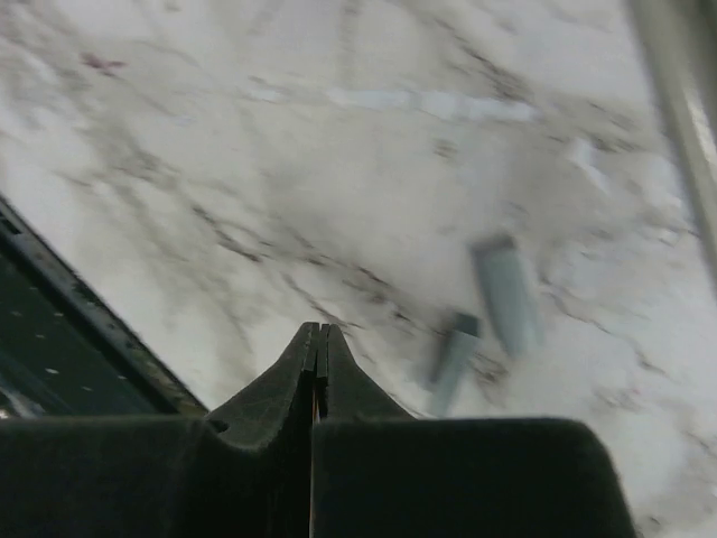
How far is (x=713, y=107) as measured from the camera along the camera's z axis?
121mm

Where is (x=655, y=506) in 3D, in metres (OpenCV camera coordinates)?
(0.111, 0.089, 0.183)

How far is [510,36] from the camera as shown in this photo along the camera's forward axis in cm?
13.1

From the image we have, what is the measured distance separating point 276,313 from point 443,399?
0.071m

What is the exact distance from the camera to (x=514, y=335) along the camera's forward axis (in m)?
0.158

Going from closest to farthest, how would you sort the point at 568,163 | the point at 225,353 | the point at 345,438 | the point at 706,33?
the point at 345,438
the point at 706,33
the point at 568,163
the point at 225,353

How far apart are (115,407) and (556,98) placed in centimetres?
22.2

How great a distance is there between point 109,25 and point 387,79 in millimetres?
91

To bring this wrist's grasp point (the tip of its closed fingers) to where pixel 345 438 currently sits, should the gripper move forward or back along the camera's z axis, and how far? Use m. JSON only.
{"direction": "back", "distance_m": 0.116}

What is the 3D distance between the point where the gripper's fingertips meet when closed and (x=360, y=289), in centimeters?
2.8

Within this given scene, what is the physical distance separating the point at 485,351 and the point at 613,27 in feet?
0.340

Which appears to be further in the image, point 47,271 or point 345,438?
point 47,271

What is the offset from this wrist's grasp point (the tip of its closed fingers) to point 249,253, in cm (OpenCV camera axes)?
(-2.9, -2.5, 2.6)

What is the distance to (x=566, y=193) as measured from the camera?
14.5cm

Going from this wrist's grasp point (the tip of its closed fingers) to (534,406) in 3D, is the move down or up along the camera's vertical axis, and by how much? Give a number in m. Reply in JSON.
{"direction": "down", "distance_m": 0.030}

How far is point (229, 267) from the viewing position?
179 millimetres

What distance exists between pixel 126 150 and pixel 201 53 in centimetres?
4.6

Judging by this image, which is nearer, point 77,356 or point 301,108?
point 301,108

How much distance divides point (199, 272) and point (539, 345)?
125 mm

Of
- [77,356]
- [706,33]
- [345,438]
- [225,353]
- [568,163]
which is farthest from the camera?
[77,356]

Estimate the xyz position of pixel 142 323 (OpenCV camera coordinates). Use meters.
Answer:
(-0.090, 0.023, 0.199)

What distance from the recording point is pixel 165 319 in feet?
0.643

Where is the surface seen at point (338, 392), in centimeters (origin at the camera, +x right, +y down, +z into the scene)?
(-0.4, 2.3, 8.9)

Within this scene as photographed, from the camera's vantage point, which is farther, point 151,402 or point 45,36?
point 151,402

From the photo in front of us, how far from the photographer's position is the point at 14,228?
19.4 centimetres

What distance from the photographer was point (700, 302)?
14.9 cm

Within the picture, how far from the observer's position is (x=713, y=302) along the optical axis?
0.488ft
